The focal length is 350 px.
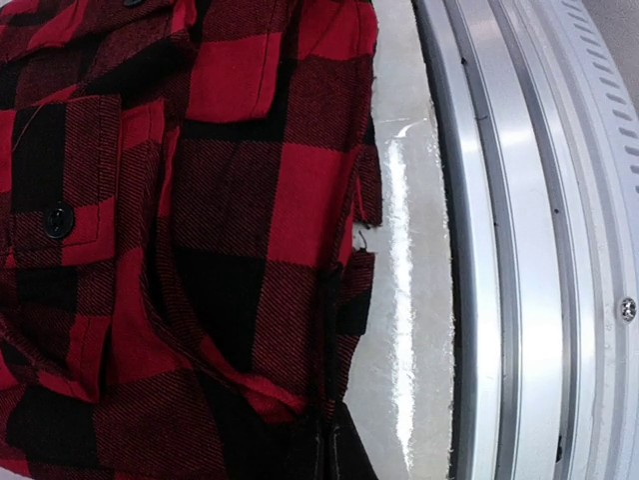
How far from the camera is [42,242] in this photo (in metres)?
0.090

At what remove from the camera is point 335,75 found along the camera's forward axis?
0.119 meters

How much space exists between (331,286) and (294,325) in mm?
16

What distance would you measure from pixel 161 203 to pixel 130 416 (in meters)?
0.066

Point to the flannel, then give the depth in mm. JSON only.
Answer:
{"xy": [230, 200], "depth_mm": 107}

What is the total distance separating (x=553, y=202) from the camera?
12.1 cm

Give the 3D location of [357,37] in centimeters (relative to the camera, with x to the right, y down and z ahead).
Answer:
(1.5, -8.1, 12.4)

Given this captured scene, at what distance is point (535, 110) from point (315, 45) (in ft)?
0.330

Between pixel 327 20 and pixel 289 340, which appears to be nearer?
pixel 289 340

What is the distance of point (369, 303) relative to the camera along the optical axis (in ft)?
0.341

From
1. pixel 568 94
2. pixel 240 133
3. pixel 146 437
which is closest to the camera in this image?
pixel 146 437

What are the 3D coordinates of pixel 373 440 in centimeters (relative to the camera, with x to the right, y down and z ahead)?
(1.7, 6.3, 9.9)

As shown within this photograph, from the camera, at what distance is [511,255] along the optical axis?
0.115m

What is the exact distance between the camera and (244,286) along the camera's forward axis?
0.101 meters

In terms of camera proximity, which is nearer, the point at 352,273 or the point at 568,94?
the point at 352,273

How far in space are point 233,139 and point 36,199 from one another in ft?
0.236

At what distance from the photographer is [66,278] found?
9.2cm

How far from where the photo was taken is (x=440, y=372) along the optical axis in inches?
4.13
